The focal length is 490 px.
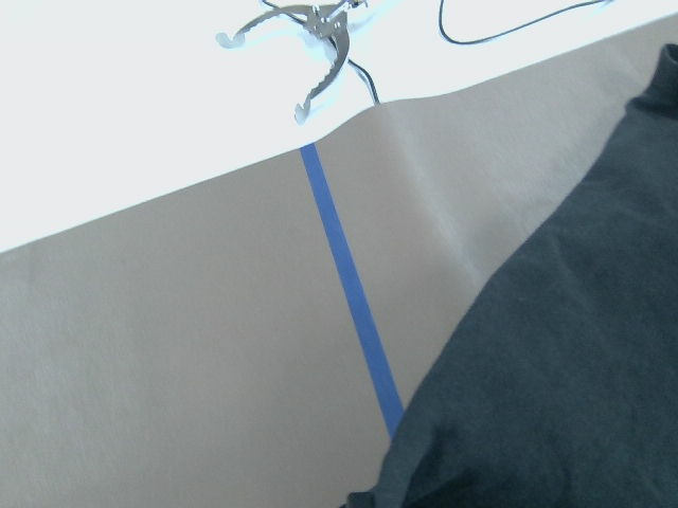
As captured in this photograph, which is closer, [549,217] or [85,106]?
[549,217]

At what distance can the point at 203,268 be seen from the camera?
0.942 ft

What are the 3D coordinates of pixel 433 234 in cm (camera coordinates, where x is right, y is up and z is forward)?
(5.1, 1.2, 26.8)

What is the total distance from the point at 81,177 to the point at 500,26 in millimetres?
444

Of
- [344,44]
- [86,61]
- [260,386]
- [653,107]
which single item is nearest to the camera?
[260,386]

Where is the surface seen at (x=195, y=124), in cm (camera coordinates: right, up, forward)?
(-14.6, 13.5, 50.1)

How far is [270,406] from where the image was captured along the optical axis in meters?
0.24

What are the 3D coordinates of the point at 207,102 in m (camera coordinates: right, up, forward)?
(-0.138, 0.161, 0.513)

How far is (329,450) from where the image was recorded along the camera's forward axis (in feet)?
0.74

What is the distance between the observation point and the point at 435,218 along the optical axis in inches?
10.72

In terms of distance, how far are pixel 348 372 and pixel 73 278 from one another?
0.18 meters

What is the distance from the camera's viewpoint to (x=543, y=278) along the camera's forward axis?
0.750 feet

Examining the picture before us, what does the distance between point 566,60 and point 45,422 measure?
369 mm

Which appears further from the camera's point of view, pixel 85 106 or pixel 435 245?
pixel 85 106

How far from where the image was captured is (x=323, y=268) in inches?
10.69

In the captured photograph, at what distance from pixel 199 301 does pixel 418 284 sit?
12.2cm

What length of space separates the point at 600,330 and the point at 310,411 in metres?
0.14

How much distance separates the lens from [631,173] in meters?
0.25

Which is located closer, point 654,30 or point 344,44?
point 654,30

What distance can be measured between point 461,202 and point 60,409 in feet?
0.80

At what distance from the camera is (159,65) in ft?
1.83

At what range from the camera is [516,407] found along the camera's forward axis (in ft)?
0.66

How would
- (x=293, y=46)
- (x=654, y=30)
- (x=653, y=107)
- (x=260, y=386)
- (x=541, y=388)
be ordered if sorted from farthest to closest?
(x=293, y=46) → (x=654, y=30) → (x=653, y=107) → (x=260, y=386) → (x=541, y=388)
